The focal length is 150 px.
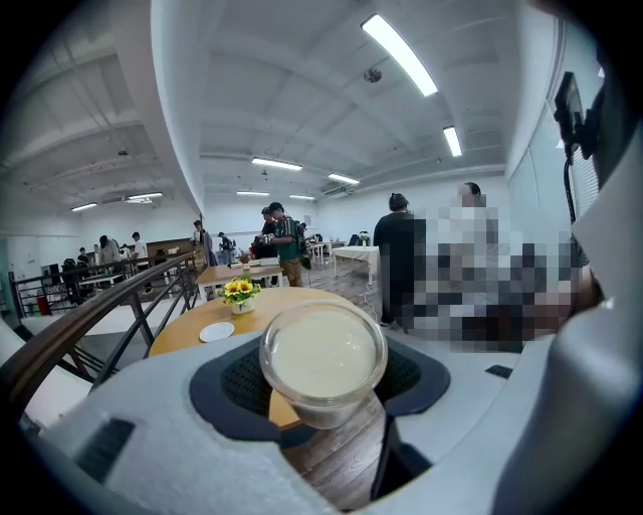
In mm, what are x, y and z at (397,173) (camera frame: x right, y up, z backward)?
(2454, 2708, -4334)

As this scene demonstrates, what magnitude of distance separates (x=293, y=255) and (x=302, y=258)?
167mm

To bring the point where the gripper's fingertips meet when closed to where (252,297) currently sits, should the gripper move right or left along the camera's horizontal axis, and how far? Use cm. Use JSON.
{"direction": "left", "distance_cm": 36.6}

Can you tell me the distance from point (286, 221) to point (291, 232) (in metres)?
0.186

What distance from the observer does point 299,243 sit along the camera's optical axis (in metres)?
2.217

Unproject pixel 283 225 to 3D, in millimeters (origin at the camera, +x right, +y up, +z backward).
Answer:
(-560, 434, -2128)

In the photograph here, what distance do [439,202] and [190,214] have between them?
331.40 inches

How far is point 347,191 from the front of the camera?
19.600 ft

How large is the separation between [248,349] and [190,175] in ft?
11.894

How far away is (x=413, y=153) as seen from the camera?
147.44 inches

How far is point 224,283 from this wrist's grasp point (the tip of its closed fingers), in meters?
1.748

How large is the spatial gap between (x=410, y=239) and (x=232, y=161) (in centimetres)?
492.0

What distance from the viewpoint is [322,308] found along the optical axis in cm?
9.8

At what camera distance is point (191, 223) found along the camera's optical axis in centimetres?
449.2

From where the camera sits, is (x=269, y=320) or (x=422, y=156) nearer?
(x=269, y=320)

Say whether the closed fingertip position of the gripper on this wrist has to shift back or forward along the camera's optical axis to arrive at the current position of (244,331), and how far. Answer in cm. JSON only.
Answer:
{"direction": "forward", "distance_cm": 45.1}

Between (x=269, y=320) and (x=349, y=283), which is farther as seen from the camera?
(x=349, y=283)

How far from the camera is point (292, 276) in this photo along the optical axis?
221.1 centimetres

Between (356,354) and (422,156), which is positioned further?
(422,156)

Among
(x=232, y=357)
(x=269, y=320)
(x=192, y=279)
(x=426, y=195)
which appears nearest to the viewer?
(x=232, y=357)

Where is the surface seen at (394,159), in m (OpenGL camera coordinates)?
(2.362, 3.180, -4.234)

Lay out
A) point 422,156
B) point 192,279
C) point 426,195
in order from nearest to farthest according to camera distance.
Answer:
point 192,279 → point 422,156 → point 426,195

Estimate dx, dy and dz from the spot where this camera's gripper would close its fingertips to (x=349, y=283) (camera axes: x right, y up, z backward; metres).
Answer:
(0.619, -0.595, -3.408)

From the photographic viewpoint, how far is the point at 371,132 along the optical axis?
311.0cm

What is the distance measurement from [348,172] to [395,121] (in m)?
2.940

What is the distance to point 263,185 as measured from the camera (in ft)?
18.894

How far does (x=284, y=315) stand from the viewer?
0.097 metres
